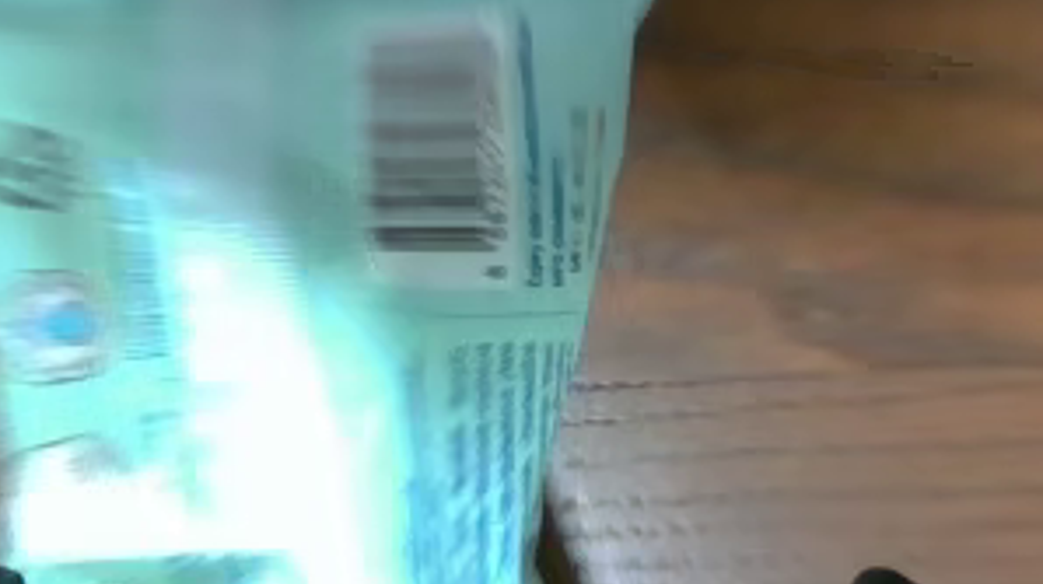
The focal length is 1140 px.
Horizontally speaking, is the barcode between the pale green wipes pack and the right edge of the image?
yes
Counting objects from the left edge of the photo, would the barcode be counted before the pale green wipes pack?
no
